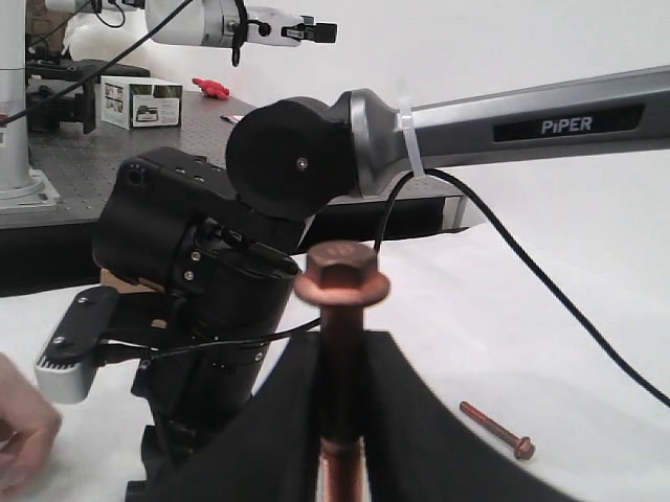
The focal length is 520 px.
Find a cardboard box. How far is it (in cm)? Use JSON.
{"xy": [136, 101], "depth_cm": 105.6}
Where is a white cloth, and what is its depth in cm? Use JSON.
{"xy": [487, 337], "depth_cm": 58.9}
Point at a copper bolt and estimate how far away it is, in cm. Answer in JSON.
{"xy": [525, 449], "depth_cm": 41.3}
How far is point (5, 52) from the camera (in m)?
0.55
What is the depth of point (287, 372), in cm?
9.5
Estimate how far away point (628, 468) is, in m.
0.42
